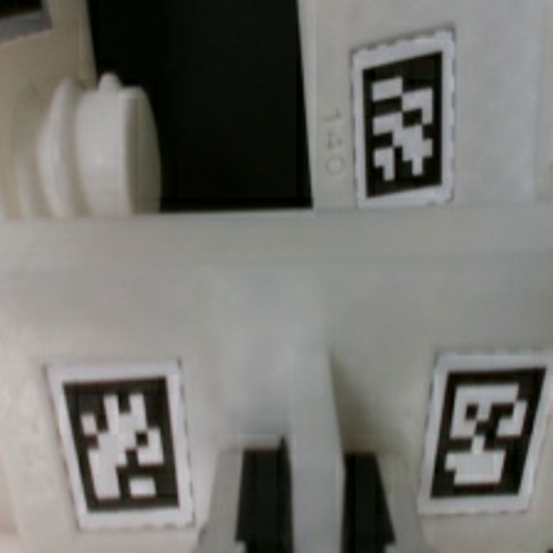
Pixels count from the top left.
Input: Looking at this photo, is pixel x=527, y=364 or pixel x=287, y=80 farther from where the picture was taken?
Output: Pixel x=287, y=80 is the more distant one.
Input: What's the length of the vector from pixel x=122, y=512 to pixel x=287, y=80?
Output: Somewhere around 7.7 cm.
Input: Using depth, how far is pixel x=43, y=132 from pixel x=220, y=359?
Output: Roughly 5.1 cm.
